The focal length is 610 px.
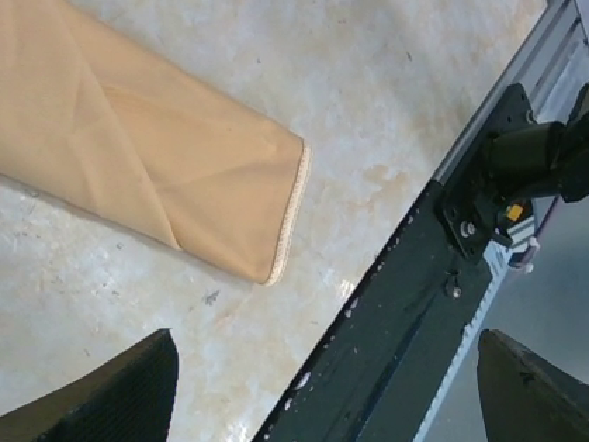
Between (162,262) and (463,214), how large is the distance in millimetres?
279

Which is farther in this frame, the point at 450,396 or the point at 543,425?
the point at 450,396

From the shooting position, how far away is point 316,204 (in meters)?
0.394

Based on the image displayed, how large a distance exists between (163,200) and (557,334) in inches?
19.53

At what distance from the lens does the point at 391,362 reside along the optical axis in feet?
1.407

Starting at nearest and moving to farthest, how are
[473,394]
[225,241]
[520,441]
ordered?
[520,441] → [225,241] → [473,394]

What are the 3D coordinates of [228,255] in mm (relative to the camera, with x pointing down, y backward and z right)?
(18, -320, -34)

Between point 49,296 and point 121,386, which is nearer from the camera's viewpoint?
point 121,386

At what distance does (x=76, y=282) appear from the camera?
0.918 ft

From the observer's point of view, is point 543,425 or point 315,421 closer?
point 543,425

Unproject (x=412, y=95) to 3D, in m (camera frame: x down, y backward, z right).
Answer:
(-0.097, -0.477, 0.093)

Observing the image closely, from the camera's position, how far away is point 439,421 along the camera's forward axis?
46.1cm

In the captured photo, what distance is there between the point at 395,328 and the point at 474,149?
0.599 ft

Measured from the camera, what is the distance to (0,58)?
245mm

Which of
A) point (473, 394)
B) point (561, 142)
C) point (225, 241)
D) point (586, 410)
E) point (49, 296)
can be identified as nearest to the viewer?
point (586, 410)

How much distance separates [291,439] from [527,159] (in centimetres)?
29.8

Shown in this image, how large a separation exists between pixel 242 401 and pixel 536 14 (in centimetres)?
53.1

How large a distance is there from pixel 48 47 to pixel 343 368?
254mm

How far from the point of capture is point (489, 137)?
0.531 metres

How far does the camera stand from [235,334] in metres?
0.339

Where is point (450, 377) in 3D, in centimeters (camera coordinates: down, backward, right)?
(12.7, -47.6, 12.6)

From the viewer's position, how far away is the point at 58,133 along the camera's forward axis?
0.258 meters

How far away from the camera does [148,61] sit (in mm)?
299
